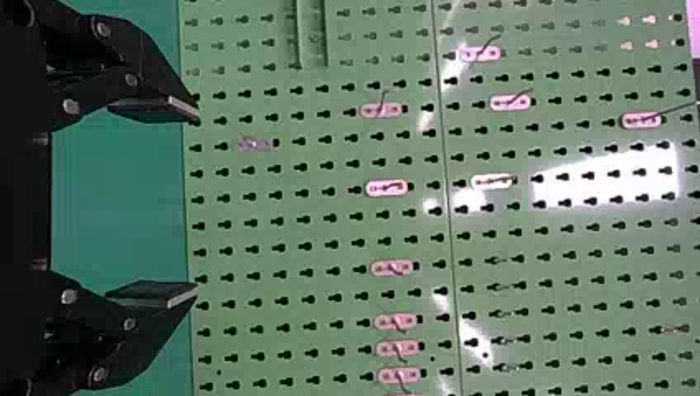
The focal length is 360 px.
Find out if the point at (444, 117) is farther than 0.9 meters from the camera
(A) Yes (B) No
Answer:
B
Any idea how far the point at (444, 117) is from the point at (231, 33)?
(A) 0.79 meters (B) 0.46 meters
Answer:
B
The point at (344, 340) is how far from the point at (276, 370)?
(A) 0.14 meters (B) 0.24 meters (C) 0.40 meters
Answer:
A
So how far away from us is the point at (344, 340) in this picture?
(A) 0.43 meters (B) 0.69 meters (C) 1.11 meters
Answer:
B
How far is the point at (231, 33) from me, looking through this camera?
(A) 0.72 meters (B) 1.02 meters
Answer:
A
